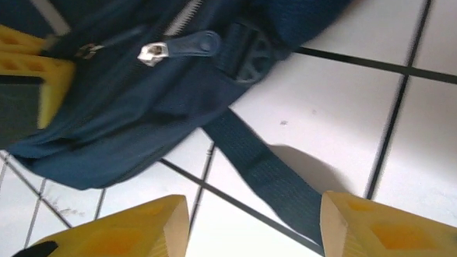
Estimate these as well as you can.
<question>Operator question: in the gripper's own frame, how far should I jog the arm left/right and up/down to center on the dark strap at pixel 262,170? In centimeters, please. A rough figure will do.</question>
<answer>Go 1 centimeter to the right and 5 centimeters down.</answer>
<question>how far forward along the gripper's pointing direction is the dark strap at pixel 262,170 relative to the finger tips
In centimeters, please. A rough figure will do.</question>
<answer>Estimated 7 centimeters.</answer>
